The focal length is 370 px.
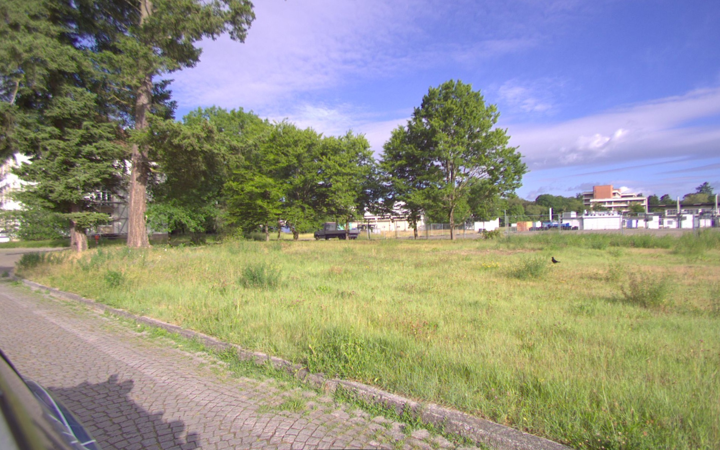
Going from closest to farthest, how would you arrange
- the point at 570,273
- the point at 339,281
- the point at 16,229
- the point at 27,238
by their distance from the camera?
the point at 339,281 → the point at 570,273 → the point at 27,238 → the point at 16,229

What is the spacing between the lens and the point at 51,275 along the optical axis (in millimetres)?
11955

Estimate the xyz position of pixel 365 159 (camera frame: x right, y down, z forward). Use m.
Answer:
(1.01, -5.63, 33.79)

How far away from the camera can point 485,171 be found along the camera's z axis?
86.9 ft

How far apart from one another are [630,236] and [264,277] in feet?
68.8

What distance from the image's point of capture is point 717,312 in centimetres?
582

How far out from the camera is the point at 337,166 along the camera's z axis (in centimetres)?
3301

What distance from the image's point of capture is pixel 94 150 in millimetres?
19066

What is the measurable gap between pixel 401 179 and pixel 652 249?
18.0 m

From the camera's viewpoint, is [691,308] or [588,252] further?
[588,252]

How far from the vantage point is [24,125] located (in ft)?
61.6

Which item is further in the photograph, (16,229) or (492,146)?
(16,229)

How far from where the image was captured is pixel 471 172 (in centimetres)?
2597

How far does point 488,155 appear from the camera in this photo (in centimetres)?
2675

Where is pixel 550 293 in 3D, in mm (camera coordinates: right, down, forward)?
(4059, 1410, 7755)

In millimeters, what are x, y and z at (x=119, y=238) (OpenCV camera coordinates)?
(-27226, 1657, 43270)

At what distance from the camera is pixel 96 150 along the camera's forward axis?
19.2 meters

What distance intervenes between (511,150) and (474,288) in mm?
20426

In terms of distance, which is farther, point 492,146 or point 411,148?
point 411,148

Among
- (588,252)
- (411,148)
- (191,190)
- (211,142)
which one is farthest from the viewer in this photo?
(411,148)

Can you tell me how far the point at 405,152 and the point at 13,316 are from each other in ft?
80.0

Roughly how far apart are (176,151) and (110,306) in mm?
14005

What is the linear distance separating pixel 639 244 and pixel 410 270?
14.5 meters
